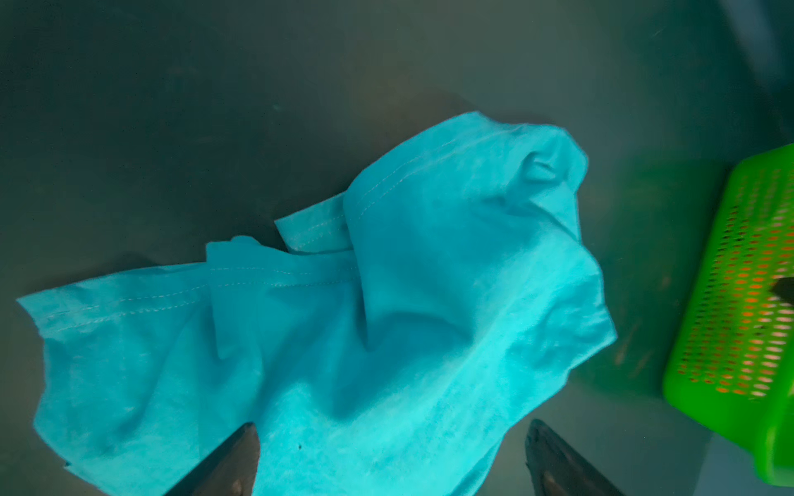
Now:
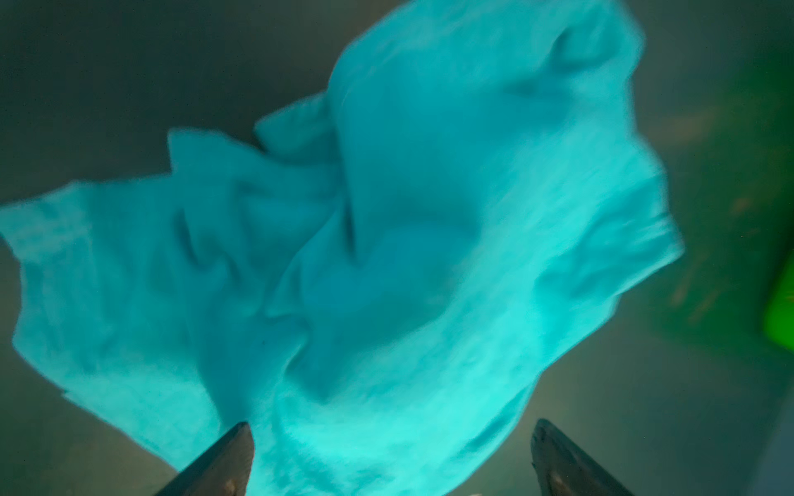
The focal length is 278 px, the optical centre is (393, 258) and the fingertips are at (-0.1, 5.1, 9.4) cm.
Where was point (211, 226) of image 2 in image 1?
[237, 322]
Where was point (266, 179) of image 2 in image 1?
[288, 277]
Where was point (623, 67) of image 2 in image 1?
[573, 184]
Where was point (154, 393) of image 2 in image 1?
[164, 469]
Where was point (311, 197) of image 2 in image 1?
[323, 286]
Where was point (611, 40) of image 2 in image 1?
[564, 164]
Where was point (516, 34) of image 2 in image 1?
[491, 164]
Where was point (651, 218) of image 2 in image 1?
[593, 308]
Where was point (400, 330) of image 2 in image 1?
[401, 409]
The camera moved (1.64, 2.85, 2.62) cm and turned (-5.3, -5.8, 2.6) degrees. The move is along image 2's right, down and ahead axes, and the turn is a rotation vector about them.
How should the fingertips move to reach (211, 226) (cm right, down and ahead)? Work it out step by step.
In image 1: (237, 322)
Lens distortion: small, but non-square pixels can throw off triangulation
Depth ≈ 12.4 cm
Right of the camera ≈ -8.2 cm
Down from the camera ≈ -1.3 cm
Offset = (right, down, depth) - fingertips = (-8.2, -1.3, 12.4) - (-0.1, 5.1, 9.4) = (-8.1, -6.4, 3.0) cm
Between the fingers? no
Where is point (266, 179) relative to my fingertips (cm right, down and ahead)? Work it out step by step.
In image 1: (288, 277)
Lens distortion: small, but non-square pixels can throw off triangulation
Depth ≈ 13.4 cm
Right of the camera ≈ -6.1 cm
Down from the camera ≈ -3.6 cm
Offset = (right, down, depth) - fingertips = (-6.1, -3.6, 13.4) - (-0.1, 5.1, 9.4) = (-6.0, -8.7, 4.0) cm
Between the fingers? no
